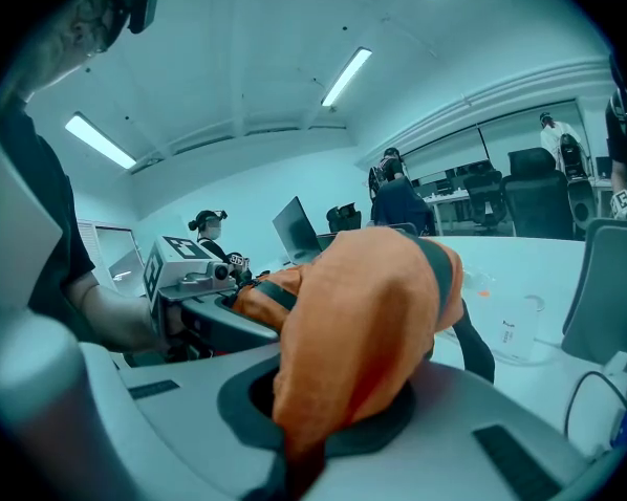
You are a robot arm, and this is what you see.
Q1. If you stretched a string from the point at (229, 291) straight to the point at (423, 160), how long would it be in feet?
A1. Best guess: 12.8 feet.

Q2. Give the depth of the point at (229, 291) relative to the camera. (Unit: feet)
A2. It's about 0.6 feet away.

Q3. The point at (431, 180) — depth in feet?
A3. I'd say 8.8 feet.

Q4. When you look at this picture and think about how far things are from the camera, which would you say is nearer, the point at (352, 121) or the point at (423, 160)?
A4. It's the point at (423, 160).

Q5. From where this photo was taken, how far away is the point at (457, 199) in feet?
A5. Roughly 5.9 feet from the viewpoint.

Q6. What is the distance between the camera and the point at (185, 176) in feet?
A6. The camera is 7.7 feet from the point at (185, 176).

